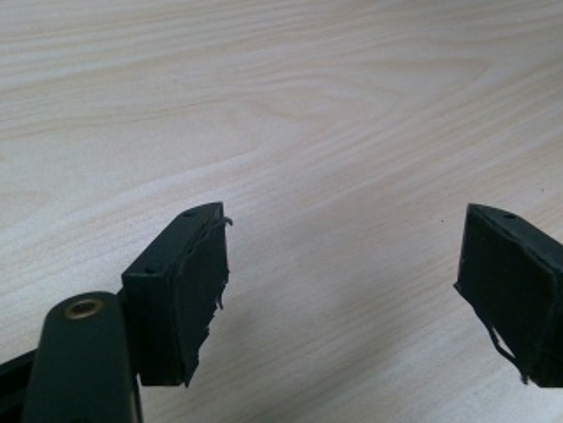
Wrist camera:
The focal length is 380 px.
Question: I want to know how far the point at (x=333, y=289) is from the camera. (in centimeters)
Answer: roughly 12.4 centimeters

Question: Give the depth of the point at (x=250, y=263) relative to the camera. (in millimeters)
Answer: roughly 127 millimeters

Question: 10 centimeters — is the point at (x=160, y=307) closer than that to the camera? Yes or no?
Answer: yes

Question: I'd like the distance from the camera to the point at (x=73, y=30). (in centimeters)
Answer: roughly 17.3 centimeters

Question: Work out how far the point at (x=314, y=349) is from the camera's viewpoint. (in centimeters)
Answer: roughly 11.5 centimeters

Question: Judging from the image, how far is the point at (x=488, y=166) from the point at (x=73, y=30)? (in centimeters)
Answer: roughly 18.8 centimeters

